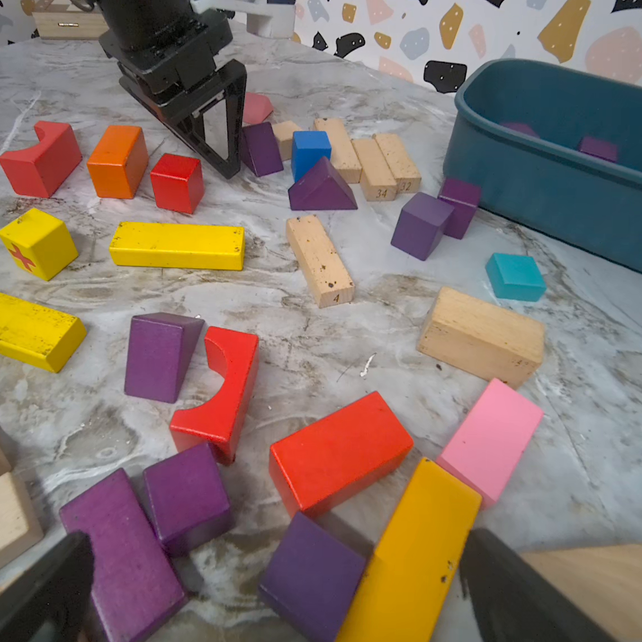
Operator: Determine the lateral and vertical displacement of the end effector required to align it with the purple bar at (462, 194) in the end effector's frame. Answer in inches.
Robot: right 5 in; up 2 in
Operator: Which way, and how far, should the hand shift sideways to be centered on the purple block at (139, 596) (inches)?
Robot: left 2 in
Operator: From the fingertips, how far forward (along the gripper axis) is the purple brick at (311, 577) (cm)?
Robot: 2 cm
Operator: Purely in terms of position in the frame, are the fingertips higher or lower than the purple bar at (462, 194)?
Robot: lower
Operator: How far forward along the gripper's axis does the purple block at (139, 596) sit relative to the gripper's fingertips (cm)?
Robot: 2 cm
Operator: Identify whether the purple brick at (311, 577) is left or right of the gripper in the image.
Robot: right
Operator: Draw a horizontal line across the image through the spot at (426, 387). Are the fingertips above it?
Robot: no
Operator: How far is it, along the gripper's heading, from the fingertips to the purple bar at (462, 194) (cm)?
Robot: 24 cm
